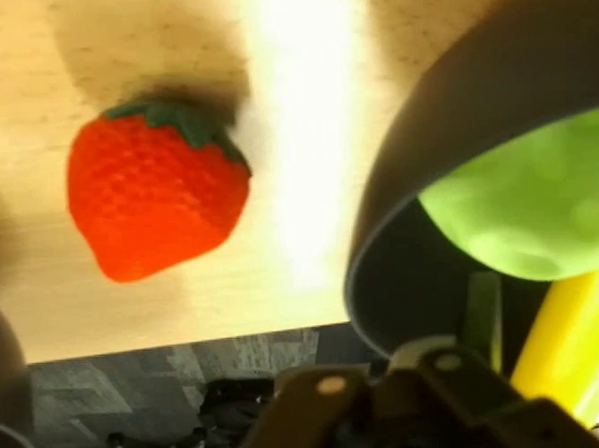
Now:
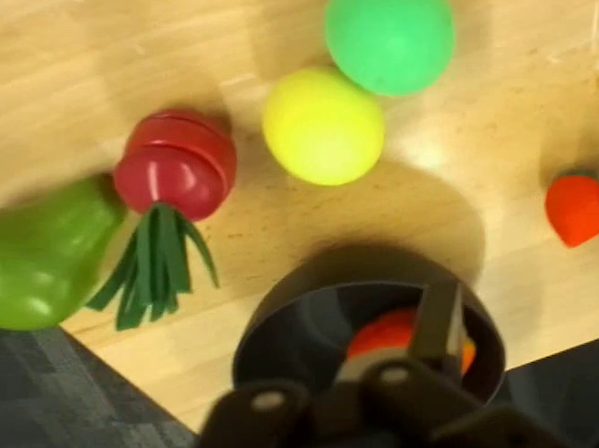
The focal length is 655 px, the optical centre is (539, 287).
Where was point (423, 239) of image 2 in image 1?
out of view
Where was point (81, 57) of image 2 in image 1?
out of view
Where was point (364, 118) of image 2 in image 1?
out of view
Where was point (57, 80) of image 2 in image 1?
out of view
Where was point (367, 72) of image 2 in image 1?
out of view
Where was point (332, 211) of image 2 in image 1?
out of view
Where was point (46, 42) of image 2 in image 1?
out of view
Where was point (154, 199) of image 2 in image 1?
out of view
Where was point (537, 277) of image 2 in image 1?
hidden
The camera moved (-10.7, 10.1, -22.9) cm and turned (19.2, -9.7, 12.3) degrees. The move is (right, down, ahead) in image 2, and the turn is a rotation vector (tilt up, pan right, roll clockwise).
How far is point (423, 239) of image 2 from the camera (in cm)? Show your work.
In image 1: out of view, so can't triangulate
Depth ≈ 43.4 cm
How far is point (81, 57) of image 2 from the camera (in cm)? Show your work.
In image 1: out of view, so can't triangulate
Depth ≈ 31.6 cm
